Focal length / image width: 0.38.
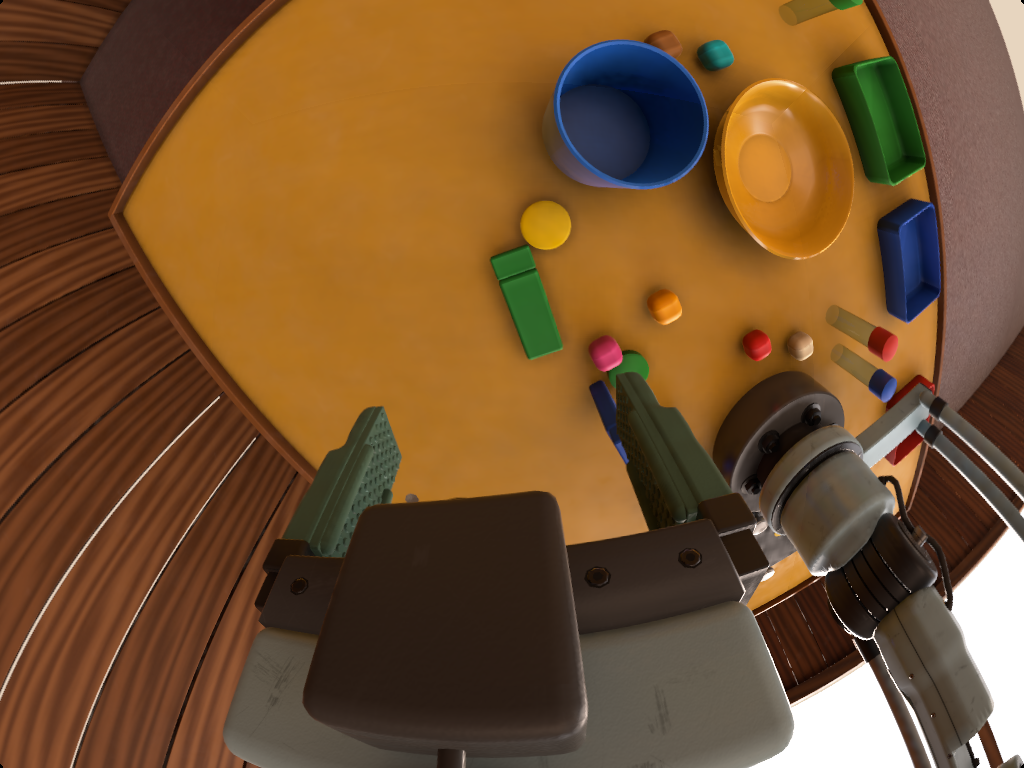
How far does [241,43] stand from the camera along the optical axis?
0.558ft

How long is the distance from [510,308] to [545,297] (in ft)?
0.089

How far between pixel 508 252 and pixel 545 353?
0.083 meters

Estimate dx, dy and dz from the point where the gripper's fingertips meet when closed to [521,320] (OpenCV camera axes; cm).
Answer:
(1.1, -6.2, 12.7)

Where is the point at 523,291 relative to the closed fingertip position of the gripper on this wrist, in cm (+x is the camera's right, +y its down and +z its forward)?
(1.3, -8.2, 11.6)

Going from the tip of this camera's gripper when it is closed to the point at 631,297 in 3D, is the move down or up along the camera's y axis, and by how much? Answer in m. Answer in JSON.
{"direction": "up", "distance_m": 0.083}

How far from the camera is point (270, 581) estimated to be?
0.077 metres

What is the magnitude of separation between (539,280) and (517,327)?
40mm

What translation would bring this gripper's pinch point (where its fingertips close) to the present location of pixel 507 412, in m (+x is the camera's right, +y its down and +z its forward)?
(0.000, 0.011, 0.181)

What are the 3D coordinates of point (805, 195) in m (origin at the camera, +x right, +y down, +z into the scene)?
(0.249, -0.160, 0.231)

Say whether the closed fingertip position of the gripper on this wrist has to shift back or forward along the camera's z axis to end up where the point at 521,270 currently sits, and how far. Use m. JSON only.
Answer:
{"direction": "forward", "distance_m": 0.111}

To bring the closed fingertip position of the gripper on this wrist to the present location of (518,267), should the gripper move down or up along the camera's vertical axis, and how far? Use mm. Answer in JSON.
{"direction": "up", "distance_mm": 98}

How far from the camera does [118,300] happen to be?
68.0 cm

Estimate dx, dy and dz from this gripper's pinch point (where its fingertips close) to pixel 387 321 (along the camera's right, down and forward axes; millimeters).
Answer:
(-96, -65, 139)

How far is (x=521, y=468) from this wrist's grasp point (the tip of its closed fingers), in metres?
0.223

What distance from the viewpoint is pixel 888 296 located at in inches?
10.81

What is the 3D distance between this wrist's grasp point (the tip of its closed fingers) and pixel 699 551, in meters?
0.105

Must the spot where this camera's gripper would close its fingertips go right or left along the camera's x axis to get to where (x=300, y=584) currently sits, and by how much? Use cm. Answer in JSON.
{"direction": "left", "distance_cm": 4.0}

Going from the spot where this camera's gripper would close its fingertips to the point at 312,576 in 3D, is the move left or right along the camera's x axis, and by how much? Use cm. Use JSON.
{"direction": "left", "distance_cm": 3.8}

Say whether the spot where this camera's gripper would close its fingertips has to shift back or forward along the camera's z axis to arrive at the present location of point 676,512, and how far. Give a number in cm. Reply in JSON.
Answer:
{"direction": "back", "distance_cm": 7.3}
